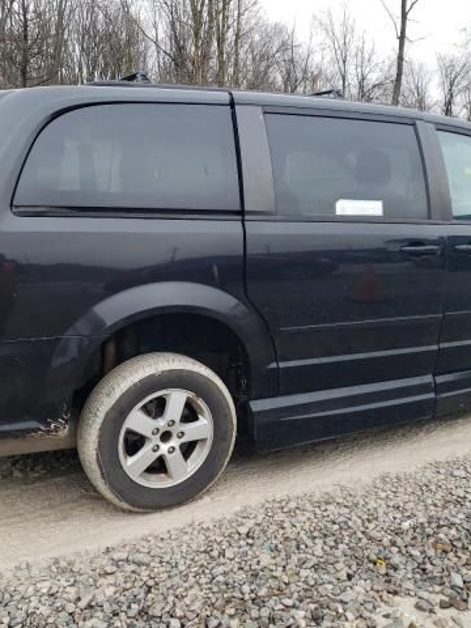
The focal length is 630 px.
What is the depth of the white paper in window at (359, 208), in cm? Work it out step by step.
Endpoints: (334, 207), (383, 208)
Physical size ≈ 25.1 cm
Size in the image = √((383 - 334)² + (208 - 207)²) = 49 px
Depth = focal length · physical size / size in the image = 630 · 25.1 / 49 = 322.7 cm
